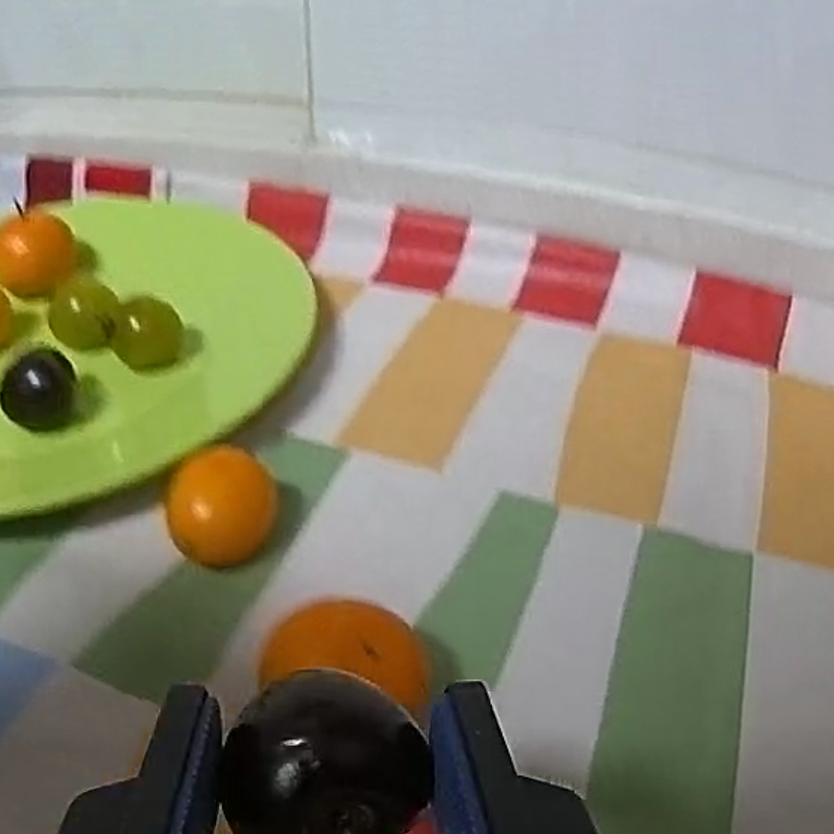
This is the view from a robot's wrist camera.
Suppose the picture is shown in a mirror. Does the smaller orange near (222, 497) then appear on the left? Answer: no
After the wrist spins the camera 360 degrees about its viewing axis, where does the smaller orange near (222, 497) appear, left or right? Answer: left
